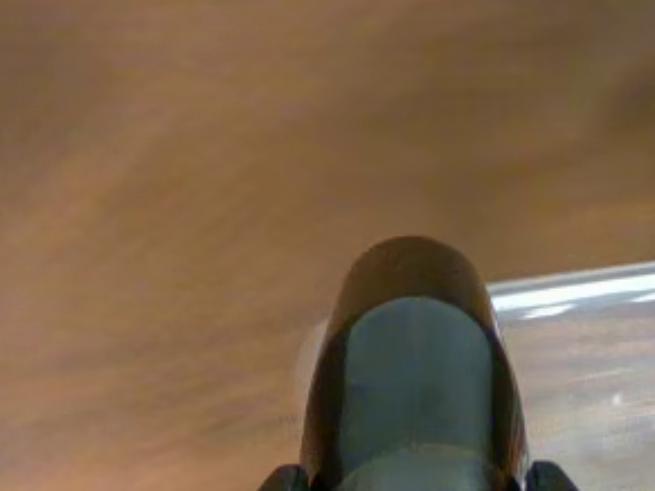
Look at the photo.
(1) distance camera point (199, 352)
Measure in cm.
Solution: 32
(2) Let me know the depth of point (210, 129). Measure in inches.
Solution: 13
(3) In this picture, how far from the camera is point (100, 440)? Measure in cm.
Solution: 31
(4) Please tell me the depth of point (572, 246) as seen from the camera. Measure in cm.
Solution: 34
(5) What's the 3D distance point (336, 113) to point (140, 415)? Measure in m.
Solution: 0.16
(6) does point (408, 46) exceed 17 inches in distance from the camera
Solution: Nope
